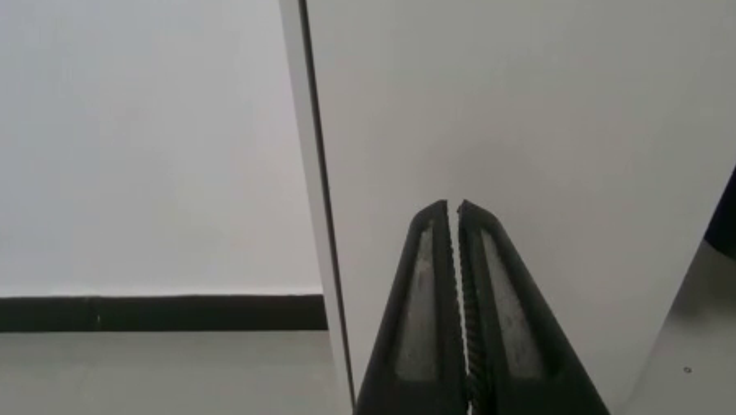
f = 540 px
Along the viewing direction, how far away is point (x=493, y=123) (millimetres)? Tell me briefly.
Point (x=493, y=123) lies at roughly 256 mm from the camera.
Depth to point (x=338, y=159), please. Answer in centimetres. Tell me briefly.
The z-distance from the camera to point (x=338, y=159) is 26.9 cm.
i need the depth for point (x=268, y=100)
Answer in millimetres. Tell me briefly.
Point (x=268, y=100) has a depth from the camera of 536 mm.
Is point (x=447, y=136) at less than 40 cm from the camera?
Yes
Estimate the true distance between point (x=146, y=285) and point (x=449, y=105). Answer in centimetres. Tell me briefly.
distance from point (x=146, y=285) to point (x=449, y=105) is roughly 56.0 cm
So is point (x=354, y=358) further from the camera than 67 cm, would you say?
No
